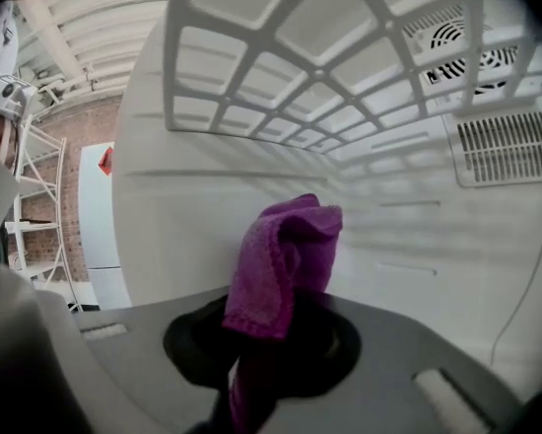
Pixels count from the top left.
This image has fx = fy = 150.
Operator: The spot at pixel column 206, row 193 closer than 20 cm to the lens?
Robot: yes
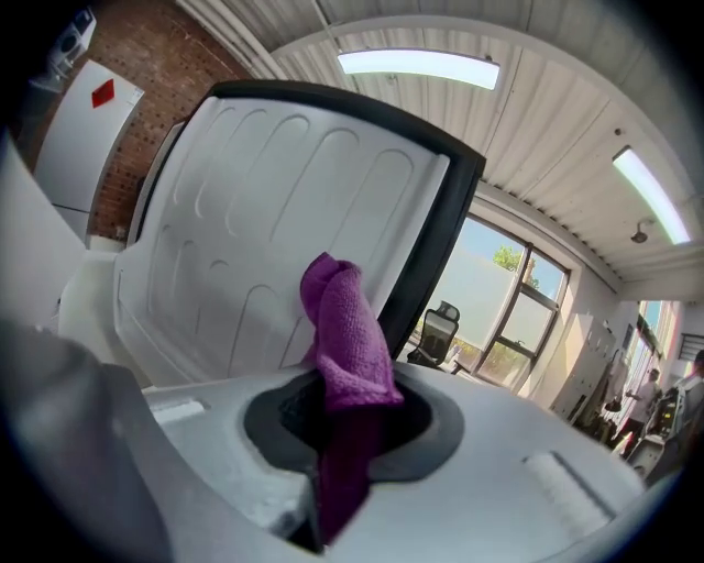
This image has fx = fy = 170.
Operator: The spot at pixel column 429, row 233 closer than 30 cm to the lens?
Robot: yes
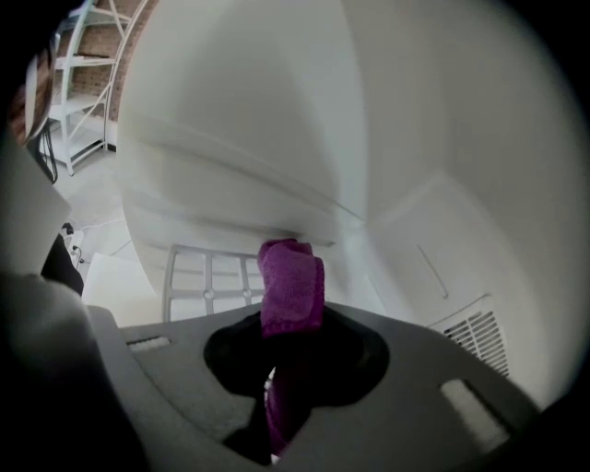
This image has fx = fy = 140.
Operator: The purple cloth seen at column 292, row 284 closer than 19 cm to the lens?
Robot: yes
